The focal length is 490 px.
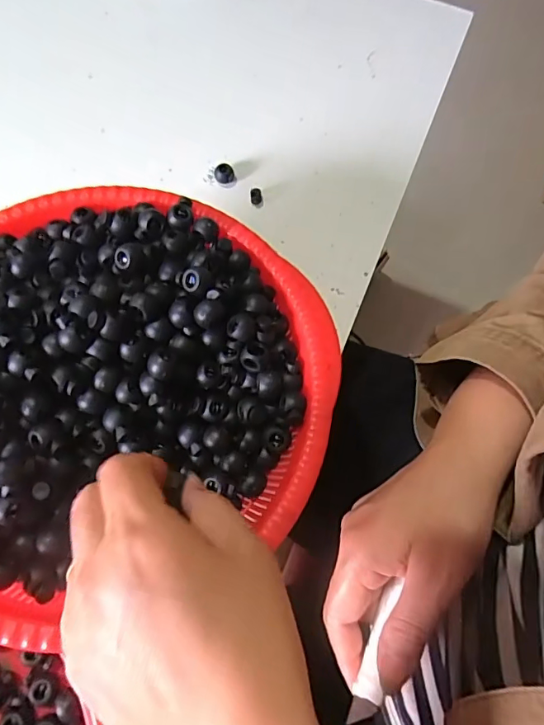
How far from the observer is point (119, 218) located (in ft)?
0.867

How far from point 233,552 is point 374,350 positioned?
29.5 centimetres

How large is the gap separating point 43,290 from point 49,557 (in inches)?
5.32

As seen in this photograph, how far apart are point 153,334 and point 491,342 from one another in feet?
0.614

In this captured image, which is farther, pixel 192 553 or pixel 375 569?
pixel 375 569

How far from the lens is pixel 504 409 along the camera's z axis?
0.259 m

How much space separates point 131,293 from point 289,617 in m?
0.167

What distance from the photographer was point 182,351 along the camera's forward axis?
0.254m

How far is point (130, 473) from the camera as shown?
18.9 cm

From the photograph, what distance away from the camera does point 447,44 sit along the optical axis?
1.562ft

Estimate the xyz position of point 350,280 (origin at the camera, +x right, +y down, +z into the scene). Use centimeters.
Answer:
(5.9, -6.4, 37.6)

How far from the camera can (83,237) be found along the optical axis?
0.866 ft

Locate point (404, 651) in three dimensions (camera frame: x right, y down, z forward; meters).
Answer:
(0.061, 0.135, 0.238)

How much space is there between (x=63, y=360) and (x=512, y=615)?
0.247 metres

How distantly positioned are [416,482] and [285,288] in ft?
0.403

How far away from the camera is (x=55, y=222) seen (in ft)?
0.896

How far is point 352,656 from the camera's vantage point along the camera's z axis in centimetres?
26.0

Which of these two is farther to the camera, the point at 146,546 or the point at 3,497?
the point at 3,497

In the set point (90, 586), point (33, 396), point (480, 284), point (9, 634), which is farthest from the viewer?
point (480, 284)

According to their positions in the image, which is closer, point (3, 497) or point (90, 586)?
point (90, 586)

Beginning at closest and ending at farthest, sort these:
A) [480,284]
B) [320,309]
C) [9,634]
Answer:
[9,634], [320,309], [480,284]

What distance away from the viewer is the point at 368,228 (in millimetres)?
389

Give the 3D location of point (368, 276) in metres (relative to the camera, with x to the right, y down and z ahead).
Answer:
(0.073, -0.067, 0.377)
